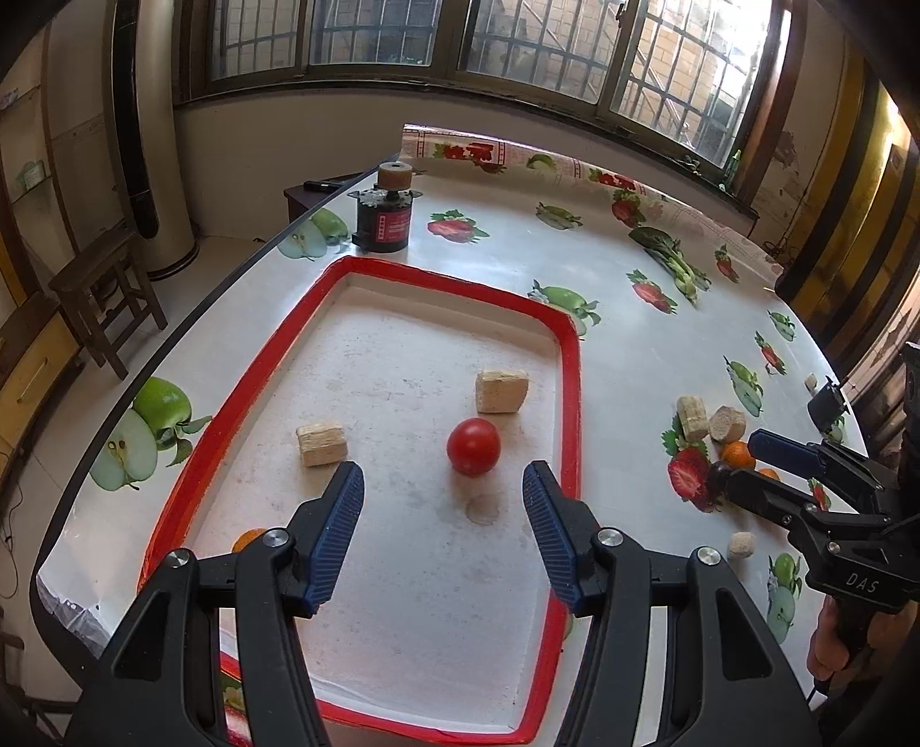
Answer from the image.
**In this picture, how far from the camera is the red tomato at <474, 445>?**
It's 0.194 metres away.

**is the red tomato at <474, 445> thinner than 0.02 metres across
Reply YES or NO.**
NO

